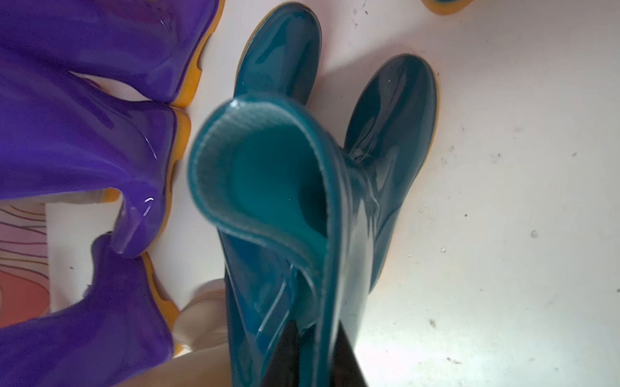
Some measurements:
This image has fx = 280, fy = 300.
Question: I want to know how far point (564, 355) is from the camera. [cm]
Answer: Roughly 25.3 centimeters.

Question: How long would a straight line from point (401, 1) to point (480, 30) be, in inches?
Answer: roughly 3.6 inches

